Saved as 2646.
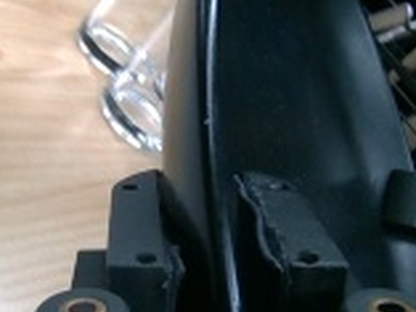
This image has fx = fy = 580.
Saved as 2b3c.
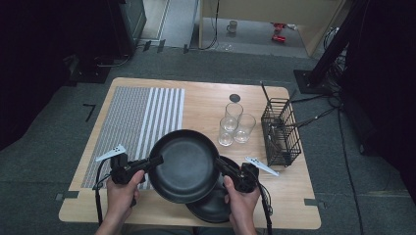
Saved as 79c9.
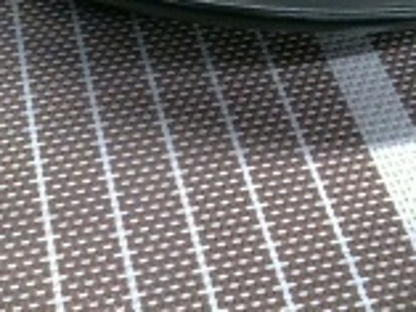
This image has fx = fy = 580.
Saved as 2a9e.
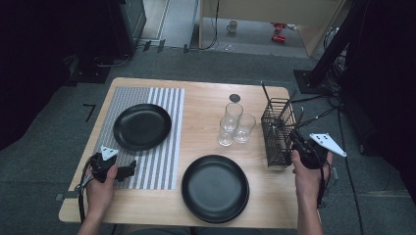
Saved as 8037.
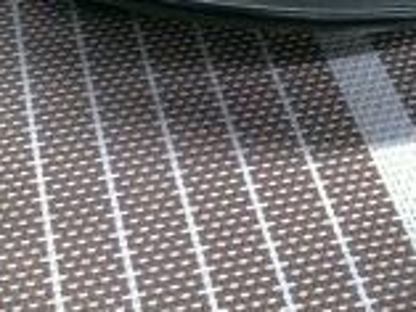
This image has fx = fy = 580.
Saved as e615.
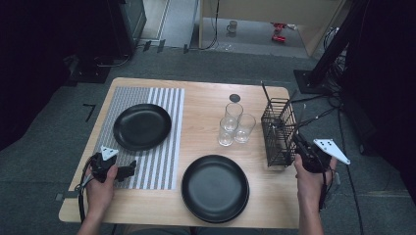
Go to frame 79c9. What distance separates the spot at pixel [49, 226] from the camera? 102 mm.
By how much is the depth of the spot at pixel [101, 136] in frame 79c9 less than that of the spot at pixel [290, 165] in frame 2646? 81 mm.
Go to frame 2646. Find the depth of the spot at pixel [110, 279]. 76 mm.
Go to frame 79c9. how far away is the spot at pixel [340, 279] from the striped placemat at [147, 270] 34 mm.
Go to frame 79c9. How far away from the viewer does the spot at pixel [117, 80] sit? 120 mm.
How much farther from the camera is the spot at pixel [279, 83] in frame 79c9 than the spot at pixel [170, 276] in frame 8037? 23 mm.
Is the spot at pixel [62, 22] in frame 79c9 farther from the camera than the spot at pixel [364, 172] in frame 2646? No.
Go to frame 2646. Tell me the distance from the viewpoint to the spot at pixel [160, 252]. 80 mm.
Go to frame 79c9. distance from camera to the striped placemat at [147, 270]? 100 mm.
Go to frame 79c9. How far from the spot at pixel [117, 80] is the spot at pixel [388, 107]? 56 mm.
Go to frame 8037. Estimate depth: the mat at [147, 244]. 102 mm.
